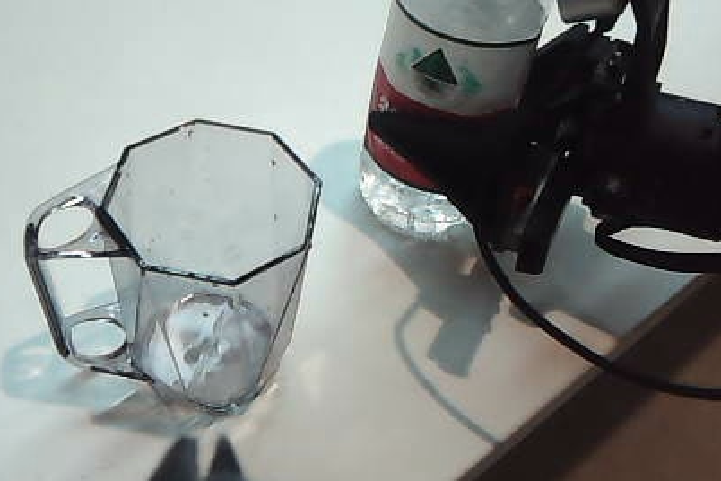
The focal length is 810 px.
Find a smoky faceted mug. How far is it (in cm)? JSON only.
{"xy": [205, 205], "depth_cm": 33.0}
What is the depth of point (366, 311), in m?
0.386
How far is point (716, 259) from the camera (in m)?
0.350
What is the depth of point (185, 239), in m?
0.339
